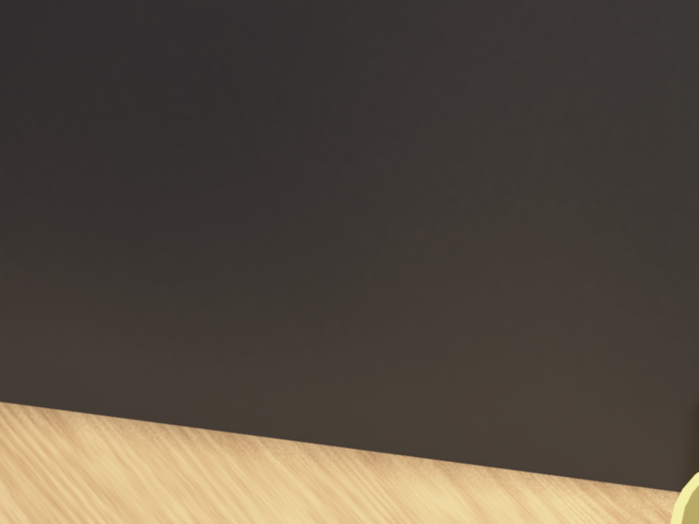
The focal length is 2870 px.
Find the depth of point <132, 140>. Tell me briefly.
About 0.959 m.
Depth reading at point <70, 311>? Tell me briefly.
Somewhere near 1.009 m.
Along the viewing direction, how far away is point <376, 164>? Tell me briefly.
Estimated at 0.945 m.
What depth does the camera see point <85, 214> at? Tell me briefly.
The depth is 0.982 m.
Between point <70, 311> and point <312, 147>, what's the distance? Tell me briefly.
About 0.120 m.
How far back from the lens is point <312, 147>? Tell me briefly.
The camera is 0.946 m from point <312, 147>.
Between point <534, 295> and point <422, 188>, what's the distance? Tell me briefly.
Looks like 0.055 m.
At what distance from the camera does point <422, 188> appear? Tell me briefly.
Estimated at 0.946 m.
